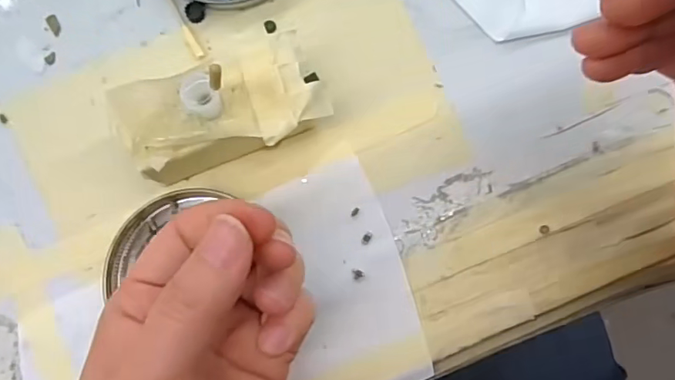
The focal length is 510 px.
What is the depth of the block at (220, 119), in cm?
22.2
